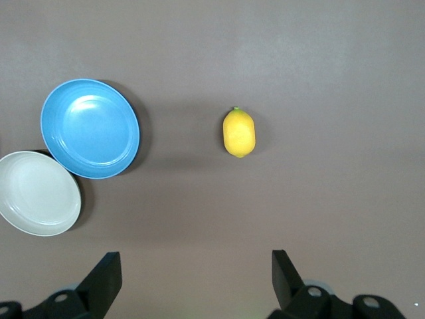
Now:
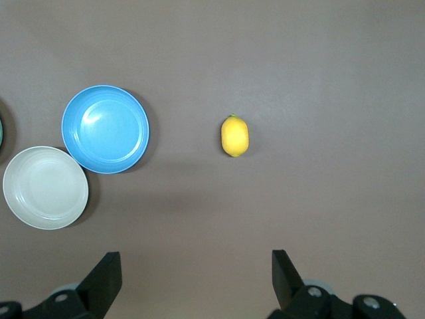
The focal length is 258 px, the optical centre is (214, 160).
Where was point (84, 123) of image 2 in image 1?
[66, 123]
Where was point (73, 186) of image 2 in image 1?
[64, 191]
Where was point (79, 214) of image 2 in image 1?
[74, 219]
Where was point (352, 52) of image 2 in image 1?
[390, 18]
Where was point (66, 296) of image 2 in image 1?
on the gripper
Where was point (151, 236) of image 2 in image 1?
[153, 240]
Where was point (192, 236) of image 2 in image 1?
[196, 240]
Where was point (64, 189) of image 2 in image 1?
[55, 194]
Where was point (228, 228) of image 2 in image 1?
[234, 232]
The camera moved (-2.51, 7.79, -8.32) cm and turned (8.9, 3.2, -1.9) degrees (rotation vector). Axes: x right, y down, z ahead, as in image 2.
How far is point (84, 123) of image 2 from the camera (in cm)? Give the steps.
Match in image 1: (66, 123)
Lens distortion: small
Corrected for the turn = (66, 123) rotated by (-8.9, -3.2, 1.9) degrees = (49, 158)
Disparity in x = 49 - 84 = -35 px
Pixels from centre = 49 - 214 = -165 px
Depth = (focal length * move right - pixels from centre * move ahead) / disparity = (258 * (-2.51) - (-165) * (-8.32)) / (-35) = (-647.58 - 1372.8) / (-35) = -2020.38 / (-35) = 57.7 cm
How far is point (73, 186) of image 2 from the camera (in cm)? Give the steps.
Match in image 1: (64, 191)
Lens distortion: small
Corrected for the turn = (64, 191) rotated by (-8.9, -3.2, 1.9) degrees = (37, 229)
Disparity in y = 229 - 186 = 43 px
Pixels from centre = 229 - 160 = 69 px
Depth = (focal length * move down - pixels from centre * move ahead) / disparity = (258 * 7.79 - 69 * (-8.32)) / 43 = (2009.82 - (-574.08)) / 43 = 2583.9 / 43 = 60.1 cm
